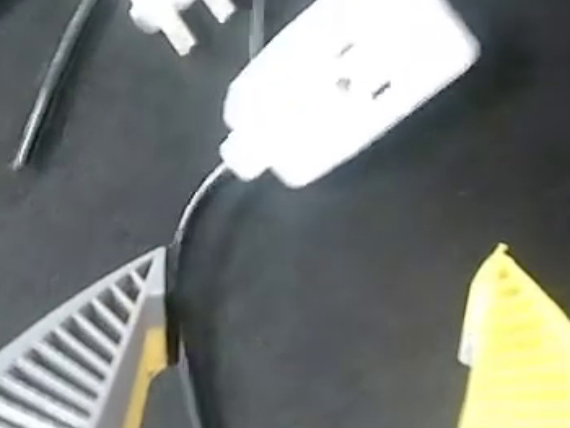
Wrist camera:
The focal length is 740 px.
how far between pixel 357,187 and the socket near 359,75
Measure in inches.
1.3 inches
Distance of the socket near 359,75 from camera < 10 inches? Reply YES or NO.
YES
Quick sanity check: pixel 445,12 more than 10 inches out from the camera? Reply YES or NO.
NO
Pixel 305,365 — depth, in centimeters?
18.6 centimeters
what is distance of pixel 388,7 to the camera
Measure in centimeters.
15.7 centimeters
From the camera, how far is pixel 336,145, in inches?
6.5 inches
